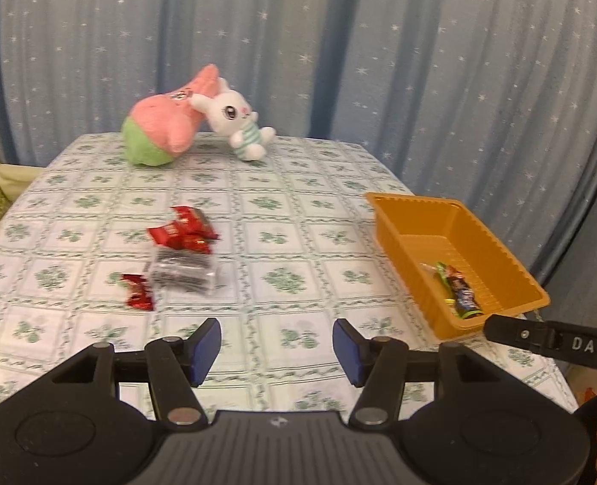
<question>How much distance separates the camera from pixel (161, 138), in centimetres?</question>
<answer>53.0 cm</answer>
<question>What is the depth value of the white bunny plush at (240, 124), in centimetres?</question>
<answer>61.8 cm</answer>
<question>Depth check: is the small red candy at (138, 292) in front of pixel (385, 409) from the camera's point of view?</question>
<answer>no</answer>
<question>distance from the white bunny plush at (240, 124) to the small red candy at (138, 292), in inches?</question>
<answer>16.7 in</answer>
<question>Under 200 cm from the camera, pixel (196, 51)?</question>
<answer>yes</answer>
